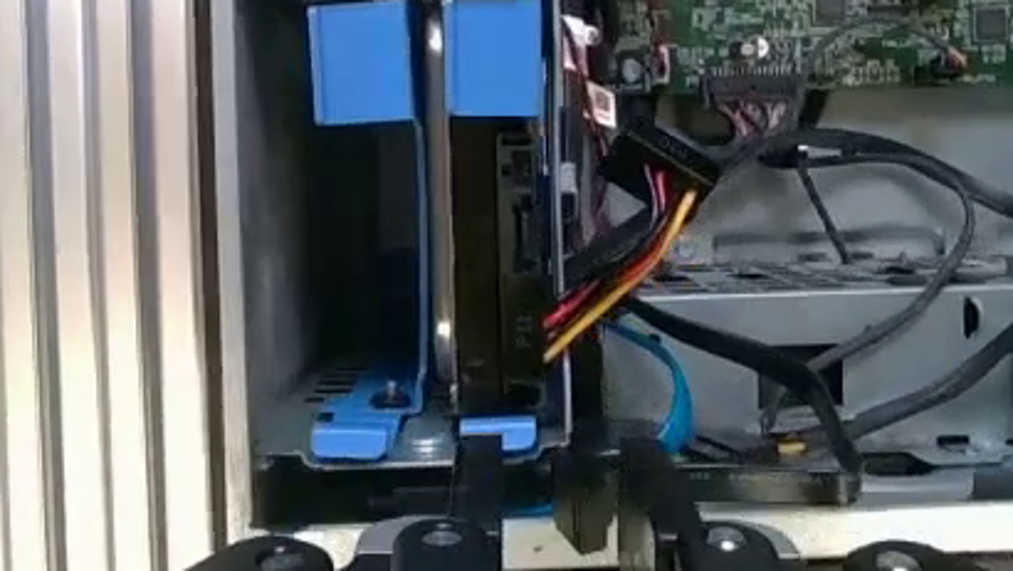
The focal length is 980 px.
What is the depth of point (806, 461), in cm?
18.8
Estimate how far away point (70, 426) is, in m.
0.374
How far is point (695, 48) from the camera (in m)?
0.347
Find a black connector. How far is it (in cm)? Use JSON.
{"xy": [648, 149], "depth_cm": 20.7}
